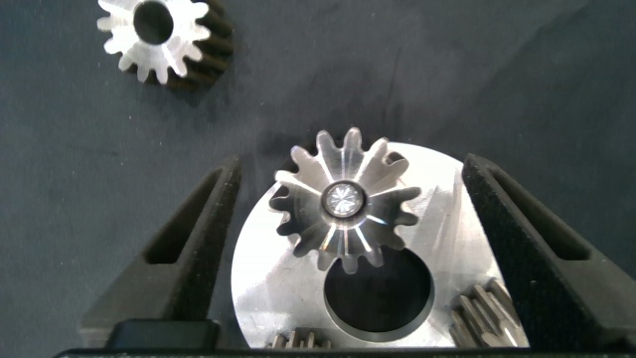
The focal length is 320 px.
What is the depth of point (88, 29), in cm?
14.4
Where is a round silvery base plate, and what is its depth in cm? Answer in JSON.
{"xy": [451, 248], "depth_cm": 13.8}
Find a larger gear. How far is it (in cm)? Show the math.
Pixel: (343, 208)
Edge pixels: (338, 257), (354, 128)
Size in the image = sqrt((354 - 338)**2 + (257 - 128)**2) = 130 px
True size ~ 4.5 cm
Depth = focal length * true size / size in the image = 320 * 4.5 / 130 = 11.1 cm
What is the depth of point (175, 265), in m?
0.078
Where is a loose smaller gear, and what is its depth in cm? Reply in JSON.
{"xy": [160, 37], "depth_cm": 12.0}
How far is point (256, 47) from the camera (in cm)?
14.0
